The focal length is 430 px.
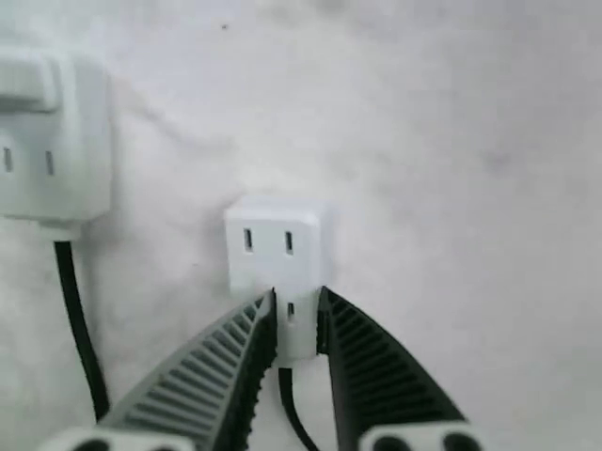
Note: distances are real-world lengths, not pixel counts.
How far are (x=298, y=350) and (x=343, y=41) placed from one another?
0.293 ft

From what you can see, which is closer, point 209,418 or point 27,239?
point 209,418

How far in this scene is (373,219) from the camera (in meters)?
0.125

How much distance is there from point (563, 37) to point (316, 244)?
0.267 ft

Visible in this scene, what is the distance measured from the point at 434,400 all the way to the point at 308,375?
0.213 ft

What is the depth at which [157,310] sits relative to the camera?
142mm

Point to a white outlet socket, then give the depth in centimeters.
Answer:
[277,240], 12.2 centimeters

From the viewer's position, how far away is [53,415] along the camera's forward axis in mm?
163

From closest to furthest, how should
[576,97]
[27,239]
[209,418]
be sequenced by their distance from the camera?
[209,418]
[576,97]
[27,239]

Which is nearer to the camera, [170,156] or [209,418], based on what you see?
[209,418]

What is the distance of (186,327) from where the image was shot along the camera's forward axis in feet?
0.469

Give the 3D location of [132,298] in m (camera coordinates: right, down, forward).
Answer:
(-0.052, 0.025, 0.141)

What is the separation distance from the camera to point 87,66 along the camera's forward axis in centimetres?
11.3

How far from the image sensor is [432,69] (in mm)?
110

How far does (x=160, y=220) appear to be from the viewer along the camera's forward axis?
0.129 metres

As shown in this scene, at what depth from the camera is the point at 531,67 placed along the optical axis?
10.9 centimetres

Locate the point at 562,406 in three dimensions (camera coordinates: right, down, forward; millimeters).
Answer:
(93, 64, 147)

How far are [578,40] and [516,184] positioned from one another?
0.038m
